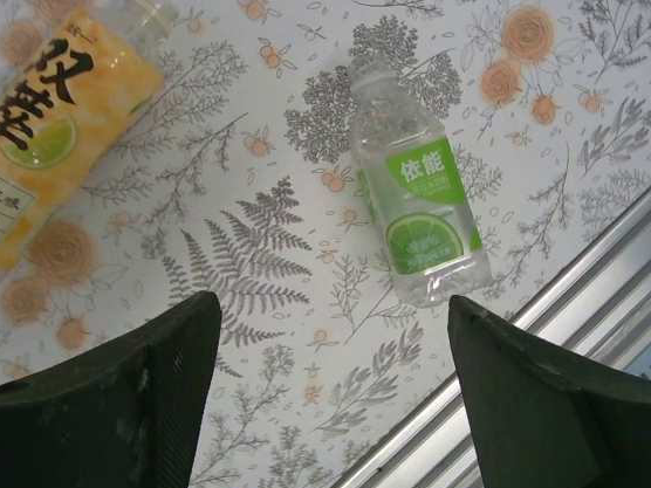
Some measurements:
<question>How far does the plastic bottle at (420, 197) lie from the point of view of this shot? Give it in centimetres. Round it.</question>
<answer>Roughly 27 centimetres from the viewpoint.</answer>
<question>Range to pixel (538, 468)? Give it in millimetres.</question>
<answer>I'd estimate 81 millimetres.</answer>
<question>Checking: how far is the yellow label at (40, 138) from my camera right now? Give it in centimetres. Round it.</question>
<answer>It's about 25 centimetres away.</answer>
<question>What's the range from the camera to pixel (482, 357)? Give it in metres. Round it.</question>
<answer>0.11 metres, roughly.</answer>
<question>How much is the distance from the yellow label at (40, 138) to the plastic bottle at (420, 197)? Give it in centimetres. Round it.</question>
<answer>About 22 centimetres, straight-line.</answer>
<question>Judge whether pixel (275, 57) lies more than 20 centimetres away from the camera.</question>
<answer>Yes.</answer>
